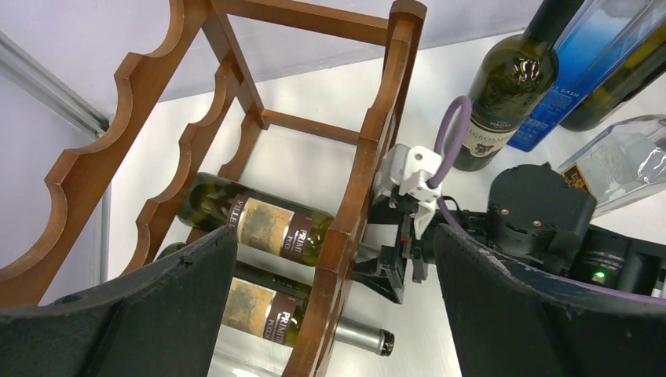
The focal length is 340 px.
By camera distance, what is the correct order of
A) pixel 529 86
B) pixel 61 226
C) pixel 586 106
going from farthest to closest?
pixel 586 106 > pixel 529 86 > pixel 61 226

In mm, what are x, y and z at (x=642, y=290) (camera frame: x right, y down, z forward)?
(220, 73, 244)

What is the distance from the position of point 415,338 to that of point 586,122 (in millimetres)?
401

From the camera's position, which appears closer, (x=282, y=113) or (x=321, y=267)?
(x=321, y=267)

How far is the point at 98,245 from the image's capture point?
0.491 m

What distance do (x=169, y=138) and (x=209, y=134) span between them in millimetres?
201

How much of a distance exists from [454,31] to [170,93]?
0.505 m

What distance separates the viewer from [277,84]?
581mm

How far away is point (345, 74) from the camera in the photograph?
58.4 cm

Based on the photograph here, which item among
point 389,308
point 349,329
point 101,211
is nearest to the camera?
point 349,329

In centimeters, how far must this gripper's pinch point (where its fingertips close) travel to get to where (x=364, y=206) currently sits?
9.9

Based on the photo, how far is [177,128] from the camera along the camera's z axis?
0.557 meters

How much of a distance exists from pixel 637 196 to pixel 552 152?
0.198m

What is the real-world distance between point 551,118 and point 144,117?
467 mm

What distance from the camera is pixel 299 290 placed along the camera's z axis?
1.296ft

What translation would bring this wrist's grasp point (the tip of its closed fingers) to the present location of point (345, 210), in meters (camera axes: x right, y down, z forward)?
(0.006, -0.005, 0.082)

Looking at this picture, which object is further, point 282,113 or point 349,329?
point 282,113

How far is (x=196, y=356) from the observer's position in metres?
0.106

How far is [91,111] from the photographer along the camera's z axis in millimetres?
560

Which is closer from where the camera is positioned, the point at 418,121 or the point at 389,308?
the point at 389,308

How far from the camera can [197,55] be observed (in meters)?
0.527

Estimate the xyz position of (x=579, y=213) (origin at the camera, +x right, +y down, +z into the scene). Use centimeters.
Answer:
(16.3, 1.6, 22.8)

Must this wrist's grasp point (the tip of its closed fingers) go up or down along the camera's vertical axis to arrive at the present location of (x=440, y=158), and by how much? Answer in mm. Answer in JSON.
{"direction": "up", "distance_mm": 44}

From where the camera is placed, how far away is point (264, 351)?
42.3cm

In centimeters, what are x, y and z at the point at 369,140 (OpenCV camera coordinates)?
(2.2, -3.4, 24.1)

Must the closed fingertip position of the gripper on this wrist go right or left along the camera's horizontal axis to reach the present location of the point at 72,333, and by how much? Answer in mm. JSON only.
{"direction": "left", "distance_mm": 43}

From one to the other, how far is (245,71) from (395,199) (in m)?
0.275
